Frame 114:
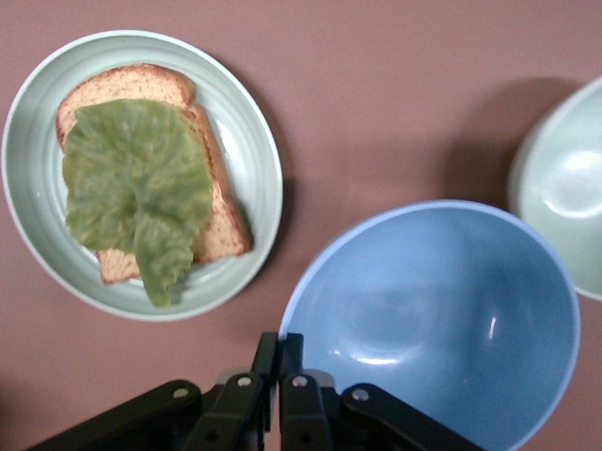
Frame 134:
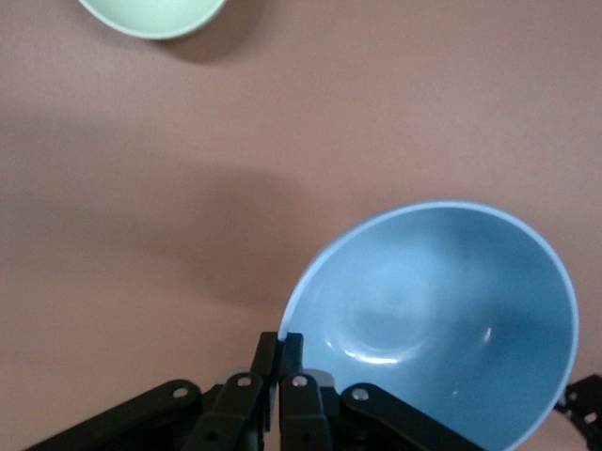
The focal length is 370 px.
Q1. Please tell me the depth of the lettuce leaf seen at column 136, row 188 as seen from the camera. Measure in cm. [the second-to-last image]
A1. approximately 24.3 centimetres

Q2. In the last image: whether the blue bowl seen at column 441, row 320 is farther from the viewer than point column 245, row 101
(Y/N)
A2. N

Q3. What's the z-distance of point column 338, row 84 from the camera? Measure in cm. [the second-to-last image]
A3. approximately 24.9 centimetres

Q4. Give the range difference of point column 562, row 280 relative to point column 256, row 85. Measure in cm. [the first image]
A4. approximately -10.1 centimetres

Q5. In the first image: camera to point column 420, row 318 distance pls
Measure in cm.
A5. approximately 20.0 centimetres

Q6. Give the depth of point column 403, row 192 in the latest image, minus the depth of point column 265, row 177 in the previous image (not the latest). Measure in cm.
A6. 11.1 centimetres

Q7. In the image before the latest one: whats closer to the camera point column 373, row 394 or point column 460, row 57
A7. point column 373, row 394

